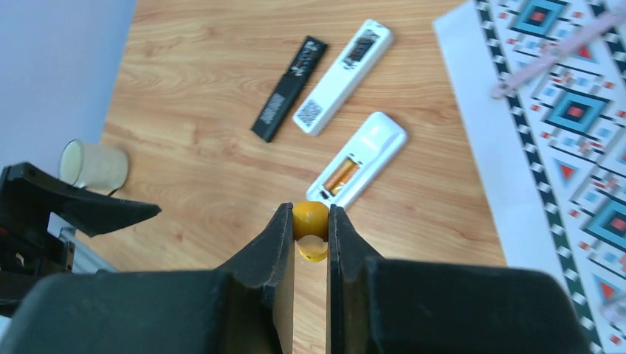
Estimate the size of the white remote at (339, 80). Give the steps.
True size ≈ 14.9 cm
Edges: (302, 129), (383, 26)
Size in the image = √((383 − 302)² + (129 − 26)²) = 131 px
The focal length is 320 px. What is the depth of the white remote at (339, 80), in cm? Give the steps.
Depth = focal length × true size / size in the image = 320 × 14.9 / 131 = 36.4 cm
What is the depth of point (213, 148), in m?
0.500
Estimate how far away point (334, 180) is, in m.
0.358
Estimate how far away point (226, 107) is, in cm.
49.7
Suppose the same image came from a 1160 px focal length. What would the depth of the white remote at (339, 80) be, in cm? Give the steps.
Depth = focal length × true size / size in the image = 1160 × 14.9 / 131 = 131.9 cm
